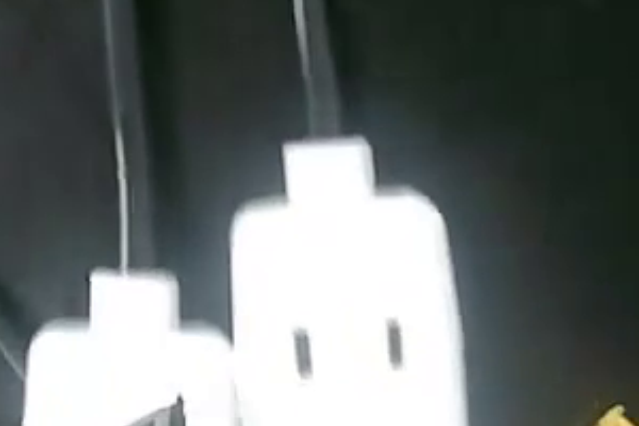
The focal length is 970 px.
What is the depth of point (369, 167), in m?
0.124
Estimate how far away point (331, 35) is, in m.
0.134
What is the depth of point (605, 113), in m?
0.134
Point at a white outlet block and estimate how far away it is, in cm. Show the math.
Position in the image: (348, 331)
Edge pixels: (238, 368), (461, 352)
Span in the image = sqrt((461 - 238)**2 + (368 - 352)**2) = 224 px
True span ~ 2.8 cm
Depth = focal length * true span / span in the image = 970 * 2.8 / 224 = 12.1 cm
